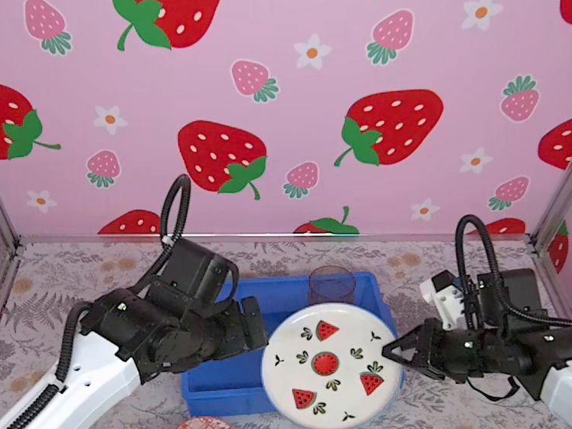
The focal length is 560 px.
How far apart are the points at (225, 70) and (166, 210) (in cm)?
43.7
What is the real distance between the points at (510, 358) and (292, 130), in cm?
63.6
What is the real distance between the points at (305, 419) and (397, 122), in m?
0.615
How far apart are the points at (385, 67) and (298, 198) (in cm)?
32.5
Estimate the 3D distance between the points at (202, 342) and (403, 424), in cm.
48.8
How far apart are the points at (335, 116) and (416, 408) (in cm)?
55.8
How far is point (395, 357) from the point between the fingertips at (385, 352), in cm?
2.9
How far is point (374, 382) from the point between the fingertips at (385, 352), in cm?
5.1
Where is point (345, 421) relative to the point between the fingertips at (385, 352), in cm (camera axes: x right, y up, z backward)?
-6.6, -9.2, 4.4
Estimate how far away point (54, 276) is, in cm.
118.3
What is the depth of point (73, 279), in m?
1.169
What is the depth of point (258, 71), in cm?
98.8
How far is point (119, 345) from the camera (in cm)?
50.1
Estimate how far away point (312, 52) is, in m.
0.959
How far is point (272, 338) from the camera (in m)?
0.860
